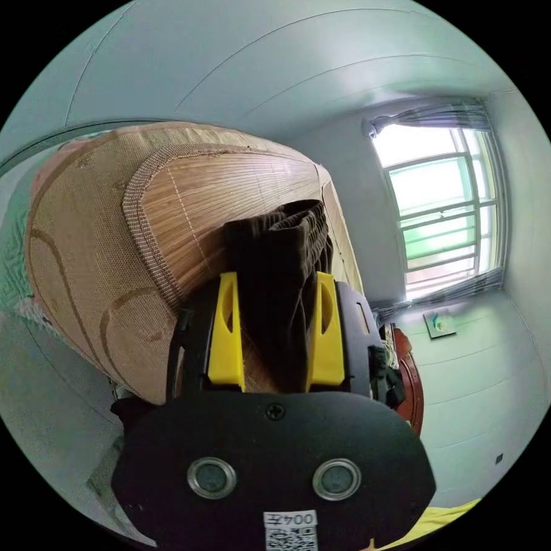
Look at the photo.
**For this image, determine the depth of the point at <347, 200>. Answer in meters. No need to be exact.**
2.2m

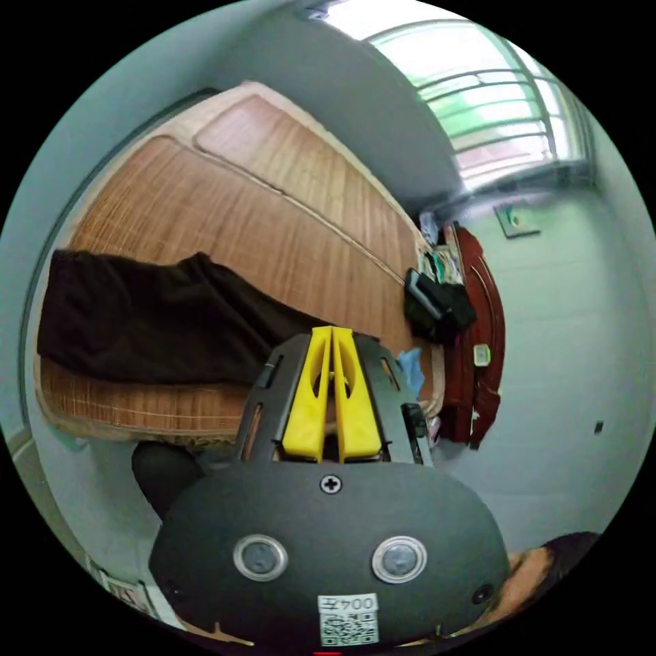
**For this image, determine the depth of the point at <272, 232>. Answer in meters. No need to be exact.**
0.6m

